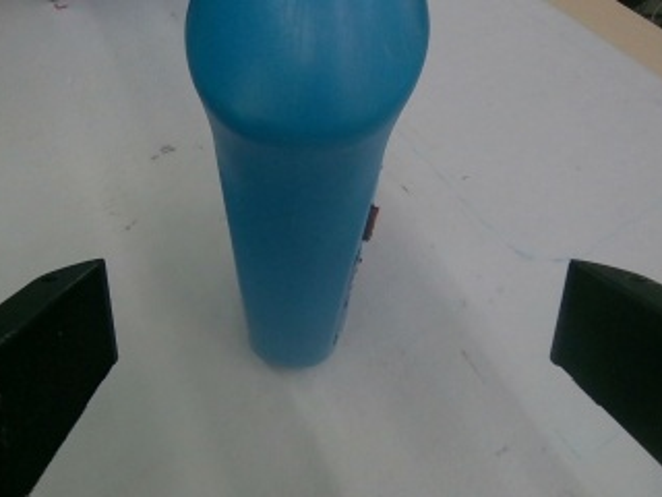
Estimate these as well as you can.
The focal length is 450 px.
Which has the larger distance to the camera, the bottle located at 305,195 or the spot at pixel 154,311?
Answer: the spot at pixel 154,311
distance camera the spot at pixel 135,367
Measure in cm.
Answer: about 21cm
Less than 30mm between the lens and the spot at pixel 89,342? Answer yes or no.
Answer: no
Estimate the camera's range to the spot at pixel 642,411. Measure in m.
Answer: about 0.08m
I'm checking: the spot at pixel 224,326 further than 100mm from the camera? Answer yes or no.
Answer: yes
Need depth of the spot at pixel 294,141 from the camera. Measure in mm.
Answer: about 90mm
